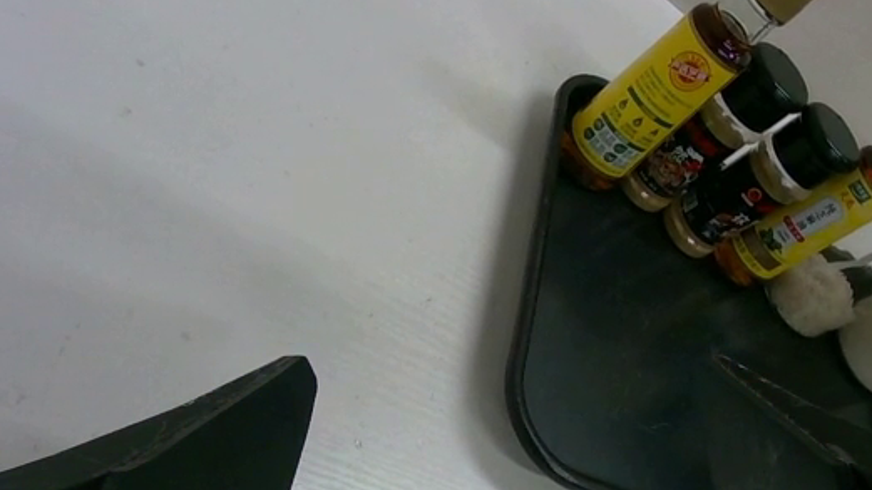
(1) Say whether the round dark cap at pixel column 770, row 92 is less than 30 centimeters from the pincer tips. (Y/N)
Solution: Y
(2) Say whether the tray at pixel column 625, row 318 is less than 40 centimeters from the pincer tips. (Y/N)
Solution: Y
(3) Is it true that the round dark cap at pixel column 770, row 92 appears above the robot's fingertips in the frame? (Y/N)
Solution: Y
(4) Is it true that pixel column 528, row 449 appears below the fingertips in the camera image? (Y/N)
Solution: Y
